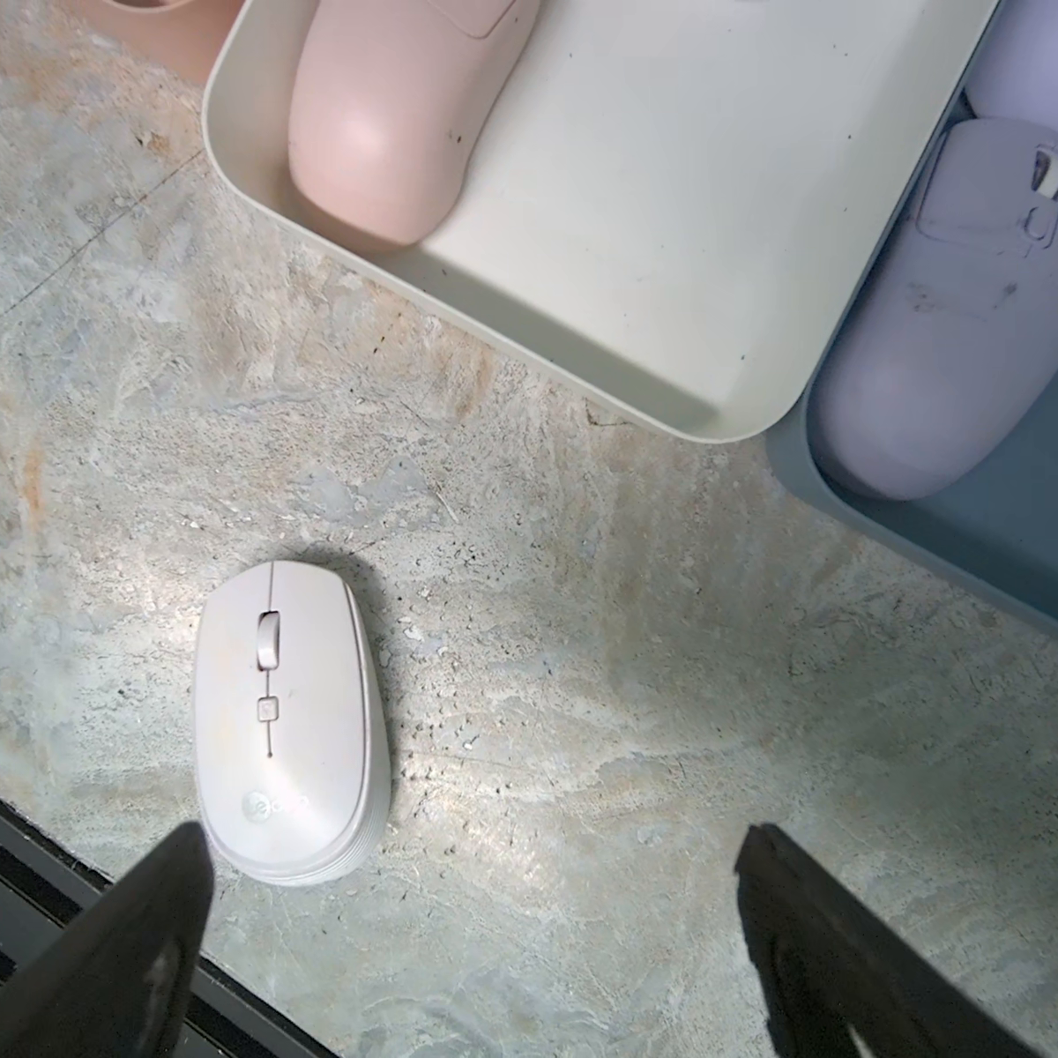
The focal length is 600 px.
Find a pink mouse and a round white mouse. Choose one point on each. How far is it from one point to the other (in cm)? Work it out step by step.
Pink mouse: at (402, 75), depth ≈ 17.9 cm
Round white mouse: at (290, 736), depth ≈ 18.1 cm
Gap in the image plane ≈ 18.9 cm
Depth gap = 18.1 - 17.9 = 0.2 cm
Straight-line distance = sqrt(gap in the image plane^2 + depth gap^2) = sqrt(18.9^2 + 0.2^2) = 18.9 cm
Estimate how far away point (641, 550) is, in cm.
20.5
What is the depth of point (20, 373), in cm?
21.9
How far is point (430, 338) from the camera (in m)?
0.210
